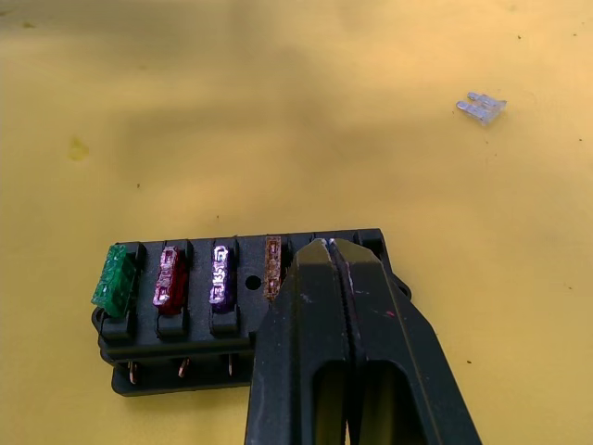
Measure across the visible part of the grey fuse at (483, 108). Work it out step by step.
Actual size: about 2.2 cm
Edges: (457, 101), (500, 114)
Size in the image = sqrt((500 - 457)^2 + (114 - 101)^2) = 45 px
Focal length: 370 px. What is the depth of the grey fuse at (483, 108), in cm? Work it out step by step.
Distance from the camera = focal length * actual size / size in the image = 370 * 2.2 / 45 = 18.1 cm
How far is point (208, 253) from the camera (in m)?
0.120
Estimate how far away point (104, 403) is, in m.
0.123
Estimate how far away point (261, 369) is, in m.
0.058
